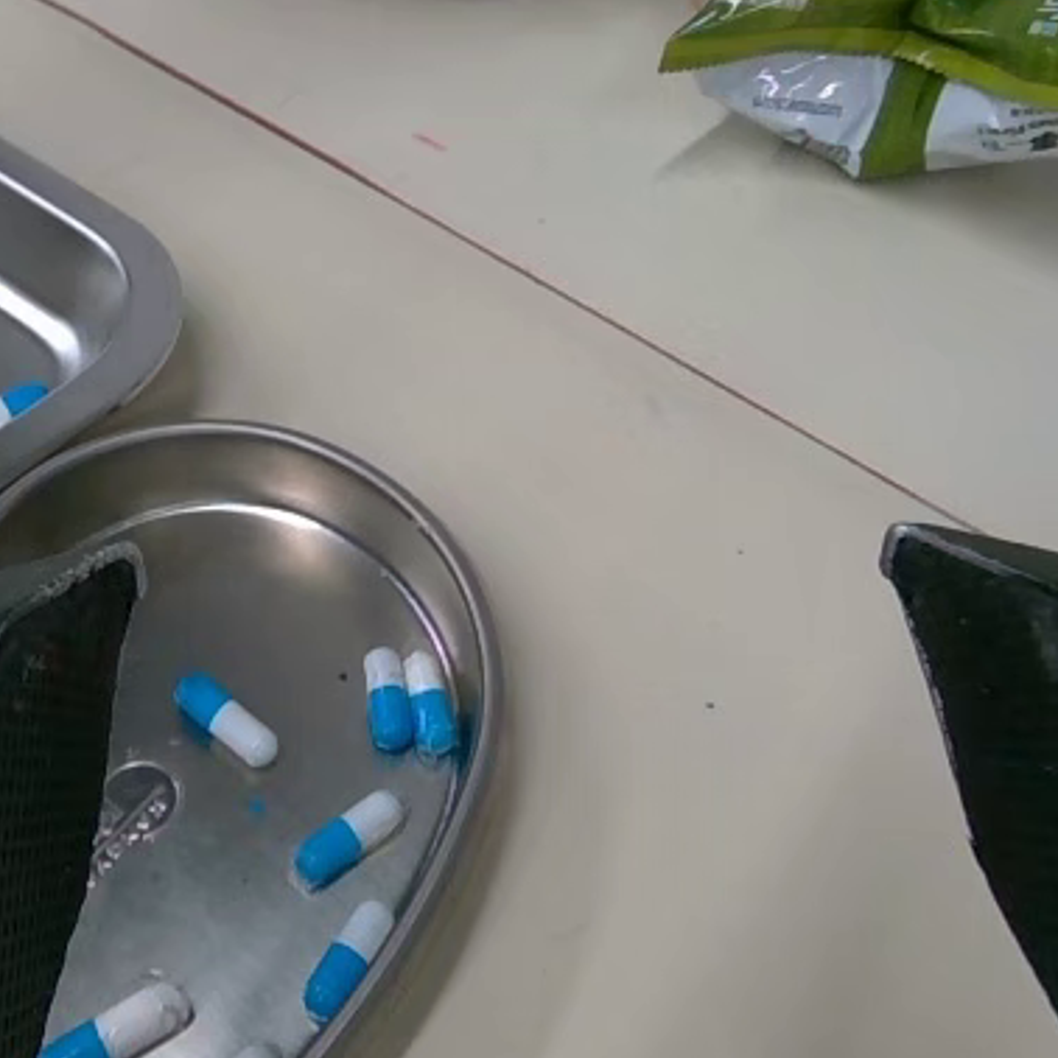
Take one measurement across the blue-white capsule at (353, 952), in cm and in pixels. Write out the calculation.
Physical size: about 2.0 cm
Endpoints: (311, 1015), (384, 906)
Size in the image = sqrt((384 - 311)^2 + (1015 - 906)^2) = 131 px
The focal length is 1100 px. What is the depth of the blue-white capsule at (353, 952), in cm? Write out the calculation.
Depth = focal length * physical size / size in the image = 1100 * 2.0 / 131 = 16.8 cm
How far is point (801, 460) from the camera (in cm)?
26.3
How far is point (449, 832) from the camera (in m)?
0.175
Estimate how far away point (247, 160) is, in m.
0.325
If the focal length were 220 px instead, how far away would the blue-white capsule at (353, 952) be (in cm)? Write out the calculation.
Depth = focal length * physical size / size in the image = 220 * 2.0 / 131 = 3.4 cm
